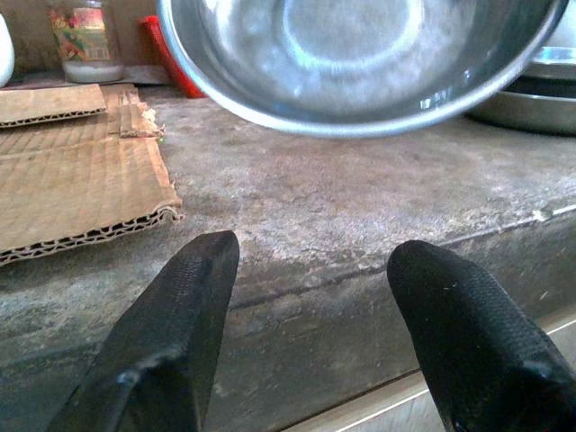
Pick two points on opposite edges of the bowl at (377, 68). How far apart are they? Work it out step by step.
Real size ≈ 12.8 cm
Edges: (182, 68), (524, 68)
Size in the image = 524 − 182 = 342 px
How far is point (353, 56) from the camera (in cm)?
17.0
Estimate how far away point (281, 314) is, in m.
0.12
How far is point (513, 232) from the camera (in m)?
0.16
